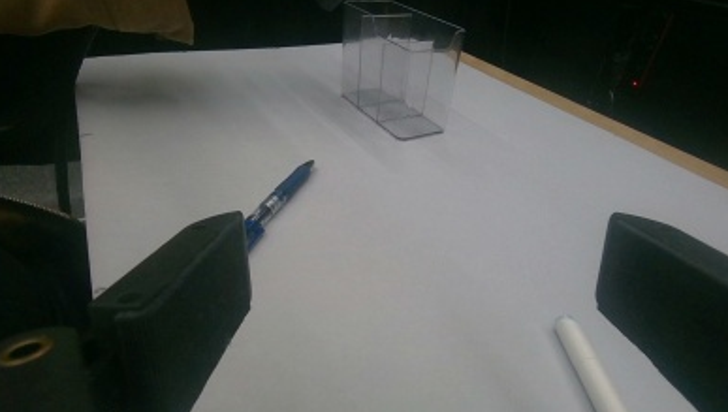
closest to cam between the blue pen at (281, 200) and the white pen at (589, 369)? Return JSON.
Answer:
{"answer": "white pen"}
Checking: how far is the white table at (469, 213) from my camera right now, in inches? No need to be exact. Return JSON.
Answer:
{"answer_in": 12}
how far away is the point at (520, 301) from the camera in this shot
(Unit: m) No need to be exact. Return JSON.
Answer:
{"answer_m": 0.24}
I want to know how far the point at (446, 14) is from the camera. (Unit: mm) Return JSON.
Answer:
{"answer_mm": 1327}
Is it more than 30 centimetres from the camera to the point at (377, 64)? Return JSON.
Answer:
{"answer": true}
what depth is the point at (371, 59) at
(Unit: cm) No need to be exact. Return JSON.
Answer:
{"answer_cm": 39}
